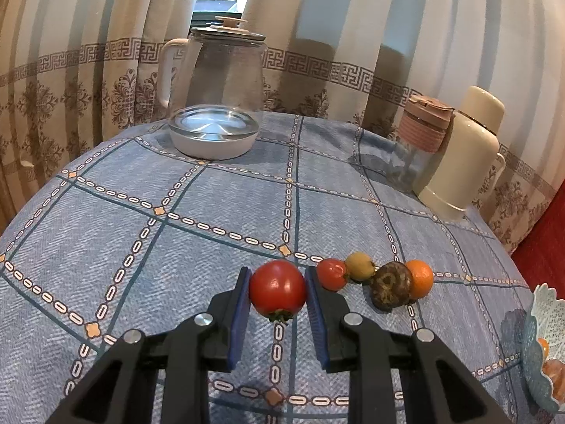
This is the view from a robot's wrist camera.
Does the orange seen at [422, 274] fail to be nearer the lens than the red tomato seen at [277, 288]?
yes
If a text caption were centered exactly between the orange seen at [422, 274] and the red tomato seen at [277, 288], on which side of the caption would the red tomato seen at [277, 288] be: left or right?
left
